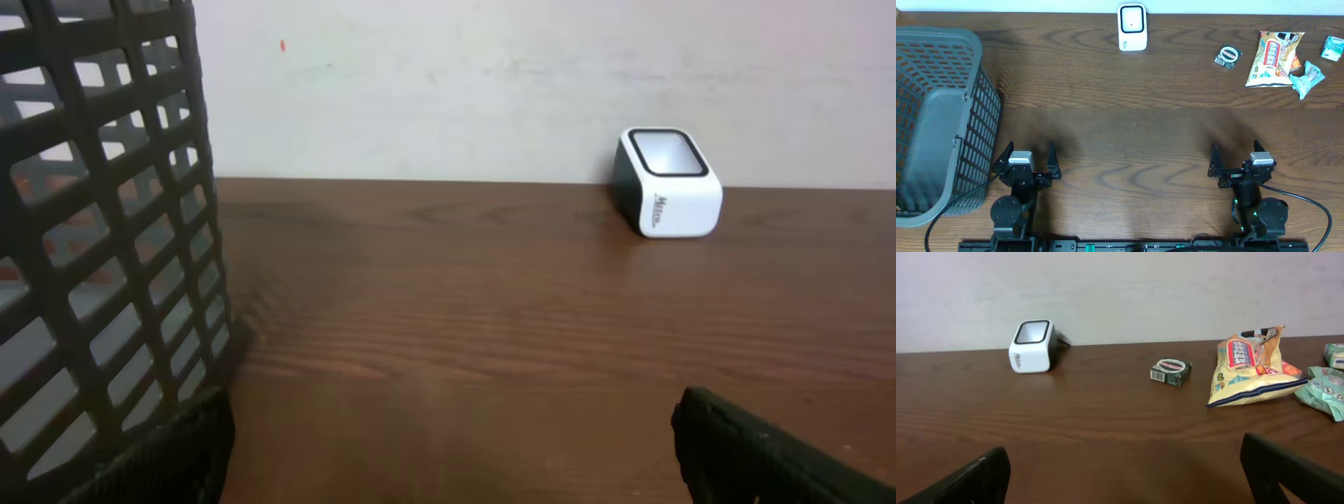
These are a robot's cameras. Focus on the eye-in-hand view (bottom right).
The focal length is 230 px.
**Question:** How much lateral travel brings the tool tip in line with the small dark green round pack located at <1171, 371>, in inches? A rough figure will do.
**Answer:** Approximately 4 inches to the right.

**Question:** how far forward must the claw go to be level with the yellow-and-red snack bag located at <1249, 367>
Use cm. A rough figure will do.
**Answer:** That'd be 28 centimetres.

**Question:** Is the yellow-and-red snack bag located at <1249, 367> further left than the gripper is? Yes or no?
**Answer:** No

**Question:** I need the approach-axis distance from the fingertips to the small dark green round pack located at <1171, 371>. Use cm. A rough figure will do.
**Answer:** Something like 33 centimetres.

